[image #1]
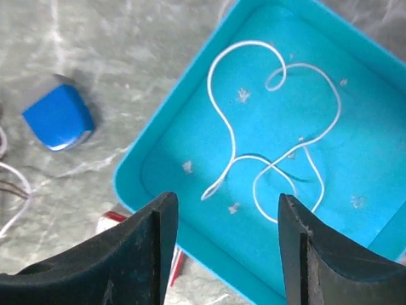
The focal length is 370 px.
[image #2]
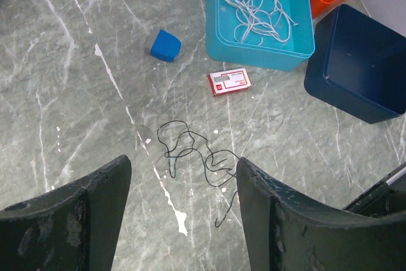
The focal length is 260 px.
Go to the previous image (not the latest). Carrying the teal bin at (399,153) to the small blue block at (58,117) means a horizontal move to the left in the frame.
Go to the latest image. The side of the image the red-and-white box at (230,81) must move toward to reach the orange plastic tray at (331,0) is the right.
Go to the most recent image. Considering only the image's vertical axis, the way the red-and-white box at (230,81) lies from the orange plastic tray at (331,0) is down.
